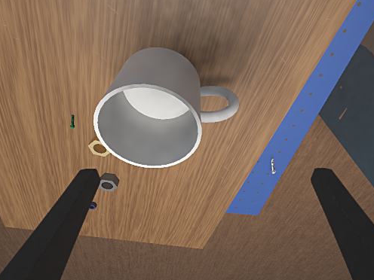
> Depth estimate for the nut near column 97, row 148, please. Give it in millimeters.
It's 313 millimeters away.
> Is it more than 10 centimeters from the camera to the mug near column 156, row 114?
yes
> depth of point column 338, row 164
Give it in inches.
53.9 inches, roughly.
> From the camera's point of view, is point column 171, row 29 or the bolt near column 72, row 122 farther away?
The bolt near column 72, row 122 is farther.
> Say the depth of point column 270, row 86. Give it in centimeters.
25.1 centimeters, roughly.
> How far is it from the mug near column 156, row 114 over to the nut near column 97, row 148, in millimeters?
Around 100 millimeters, point to point.
